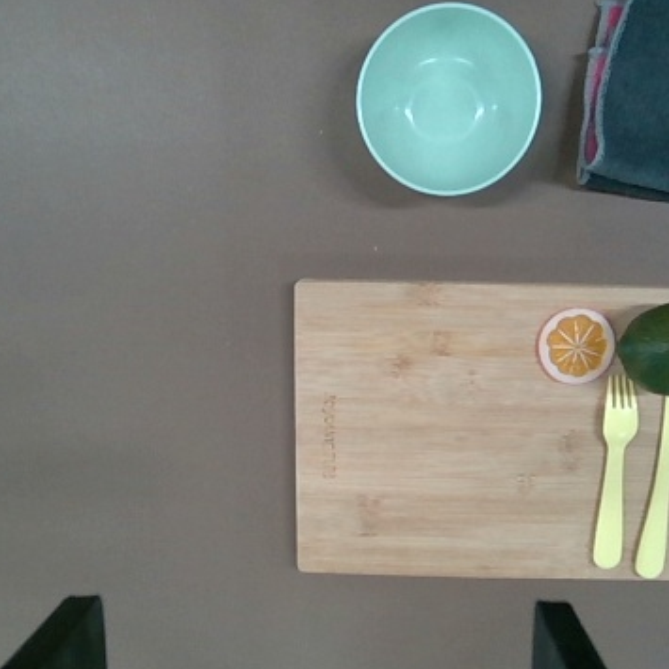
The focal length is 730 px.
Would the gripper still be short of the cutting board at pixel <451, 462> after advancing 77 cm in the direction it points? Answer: No
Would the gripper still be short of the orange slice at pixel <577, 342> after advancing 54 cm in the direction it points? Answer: No
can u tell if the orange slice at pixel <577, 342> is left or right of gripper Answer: right
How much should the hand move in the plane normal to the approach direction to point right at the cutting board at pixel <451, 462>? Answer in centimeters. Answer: 7.5 right, 7.2 down
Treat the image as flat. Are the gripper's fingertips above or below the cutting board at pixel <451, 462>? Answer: Below
